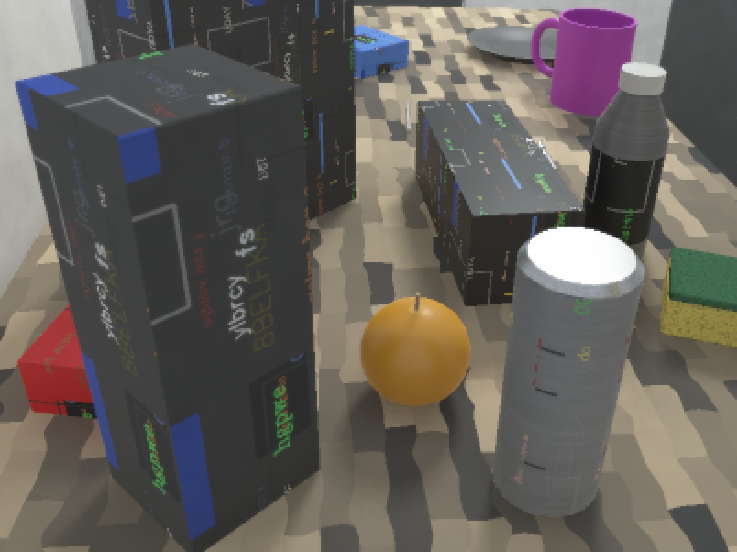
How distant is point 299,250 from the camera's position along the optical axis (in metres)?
0.33

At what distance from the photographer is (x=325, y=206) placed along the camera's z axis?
62.7cm

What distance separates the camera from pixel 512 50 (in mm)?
998

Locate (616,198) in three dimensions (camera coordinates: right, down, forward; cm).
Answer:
(17.6, -5.5, 54.1)

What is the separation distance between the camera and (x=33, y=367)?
42.3 centimetres

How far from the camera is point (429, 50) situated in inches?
39.51

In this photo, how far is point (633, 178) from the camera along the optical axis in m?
0.53

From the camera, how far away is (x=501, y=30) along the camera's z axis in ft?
3.42

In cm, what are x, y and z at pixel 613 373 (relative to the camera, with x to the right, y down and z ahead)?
(10.4, 4.1, 32.6)

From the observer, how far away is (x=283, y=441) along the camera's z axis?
37.0cm

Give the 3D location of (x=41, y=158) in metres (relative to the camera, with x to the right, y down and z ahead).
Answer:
(-0.119, -0.044, 0.303)

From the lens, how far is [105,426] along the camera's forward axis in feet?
1.23

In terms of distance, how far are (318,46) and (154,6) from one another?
0.437ft
